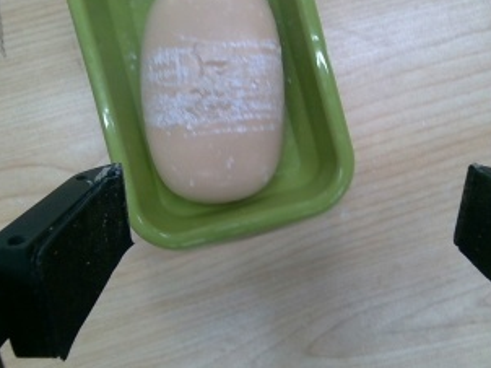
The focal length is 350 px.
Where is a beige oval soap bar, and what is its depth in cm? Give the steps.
Pixel: (210, 57)
Edge pixels: (142, 90), (283, 90)
Size in the image = 283 − 142 = 141 px
Actual size ≈ 5.6 cm
Depth = focal length × actual size ÷ size in the image = 350 × 5.6 ÷ 141 = 13.9 cm
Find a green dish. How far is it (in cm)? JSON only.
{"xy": [178, 223], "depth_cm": 14.7}
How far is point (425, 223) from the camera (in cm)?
17.2
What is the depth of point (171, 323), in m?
0.17
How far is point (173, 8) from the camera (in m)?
0.14
